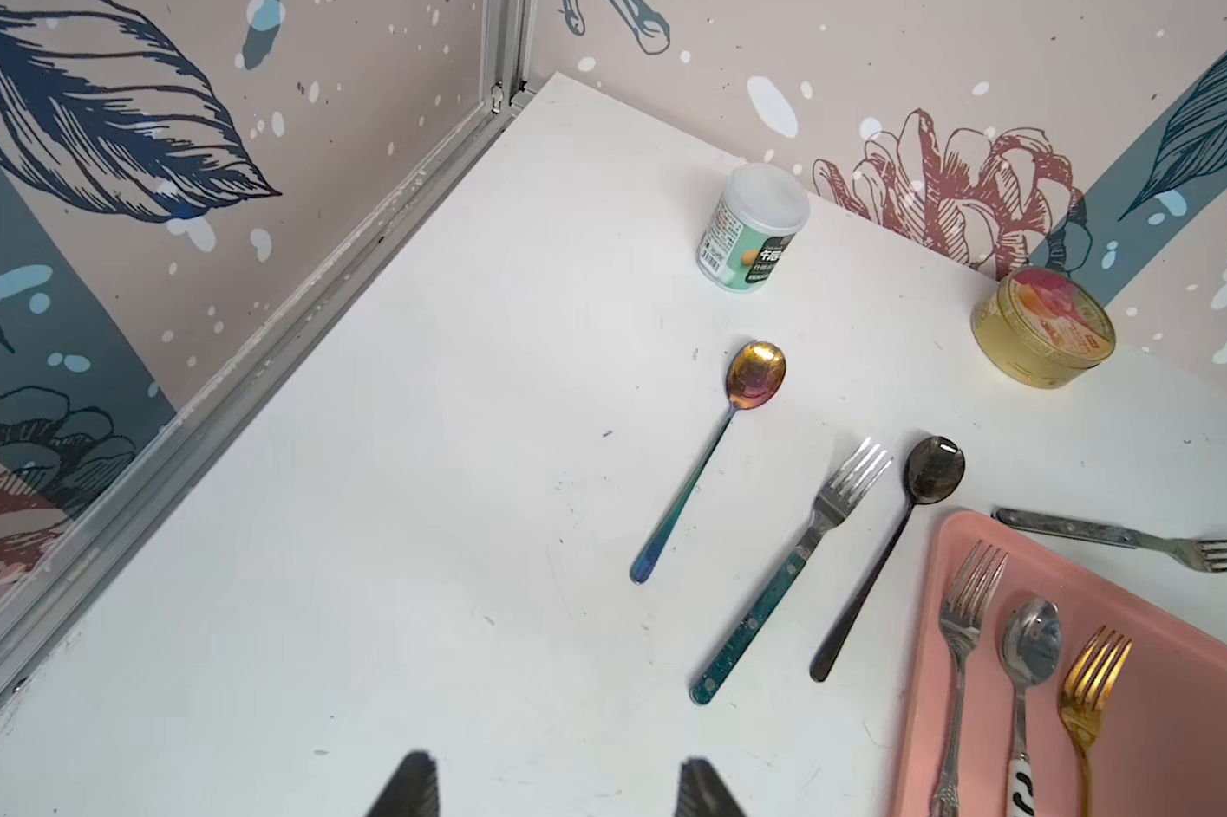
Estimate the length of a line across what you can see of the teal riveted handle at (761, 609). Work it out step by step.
Real span ~ 12.2 cm
Opposite edges: (695, 701), (806, 549)
Apparent span = sqrt((806 - 695)**2 + (701 - 549)**2) = 188 px
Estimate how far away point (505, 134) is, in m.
0.545
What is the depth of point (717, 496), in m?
0.402
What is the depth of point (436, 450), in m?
0.381
